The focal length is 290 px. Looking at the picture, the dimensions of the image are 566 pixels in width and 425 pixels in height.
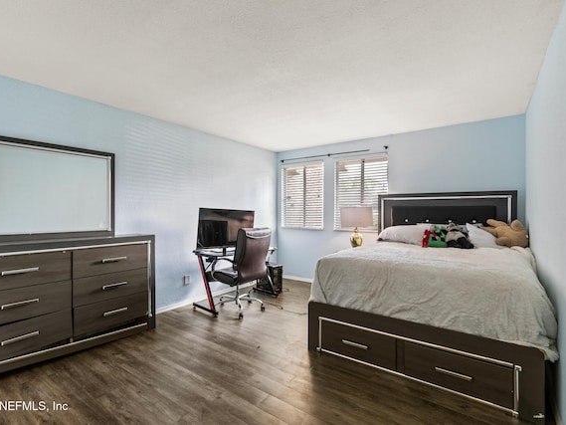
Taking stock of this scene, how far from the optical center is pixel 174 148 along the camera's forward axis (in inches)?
152

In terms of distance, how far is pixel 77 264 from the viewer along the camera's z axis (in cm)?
254

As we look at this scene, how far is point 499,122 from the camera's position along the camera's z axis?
3652mm

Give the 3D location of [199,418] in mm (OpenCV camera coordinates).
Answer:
(-502, 1231, 1730)

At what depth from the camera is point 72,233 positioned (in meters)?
2.86

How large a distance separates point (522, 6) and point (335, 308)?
232cm

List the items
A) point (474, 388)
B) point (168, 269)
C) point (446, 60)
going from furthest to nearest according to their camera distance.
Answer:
point (168, 269) > point (446, 60) > point (474, 388)

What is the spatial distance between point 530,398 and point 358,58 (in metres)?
2.47

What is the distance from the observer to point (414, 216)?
4096 mm

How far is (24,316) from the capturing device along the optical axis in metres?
2.25

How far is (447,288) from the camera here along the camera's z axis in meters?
1.99

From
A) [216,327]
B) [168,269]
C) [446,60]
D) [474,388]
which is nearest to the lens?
[474,388]

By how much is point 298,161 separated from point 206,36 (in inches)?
139

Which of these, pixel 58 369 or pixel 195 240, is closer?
pixel 58 369

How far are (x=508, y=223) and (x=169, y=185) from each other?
166 inches

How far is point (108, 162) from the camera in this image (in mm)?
3150

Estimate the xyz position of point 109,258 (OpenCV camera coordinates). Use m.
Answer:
(-1.67, 0.44, 2.77)

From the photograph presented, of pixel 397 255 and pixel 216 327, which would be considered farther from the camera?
pixel 216 327

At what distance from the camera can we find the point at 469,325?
75.5 inches

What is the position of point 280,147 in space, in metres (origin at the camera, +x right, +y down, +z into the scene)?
(-0.06, -1.17, 5.26)

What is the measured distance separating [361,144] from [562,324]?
3512 mm

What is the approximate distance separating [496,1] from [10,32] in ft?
9.80

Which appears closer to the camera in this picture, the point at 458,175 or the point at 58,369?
the point at 58,369
